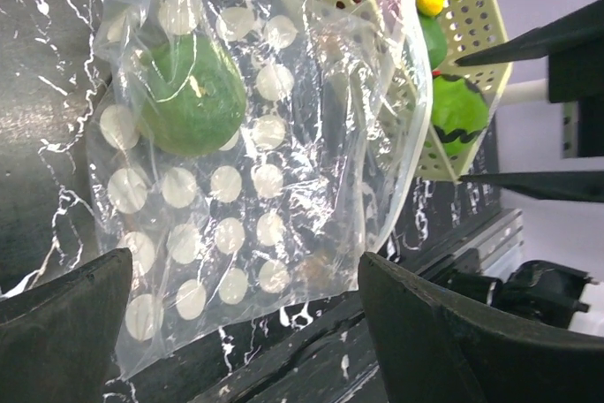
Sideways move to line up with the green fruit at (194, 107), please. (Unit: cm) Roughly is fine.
3cm left, approximately.

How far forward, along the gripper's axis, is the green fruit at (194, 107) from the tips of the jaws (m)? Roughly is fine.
That'd be 0.11m.

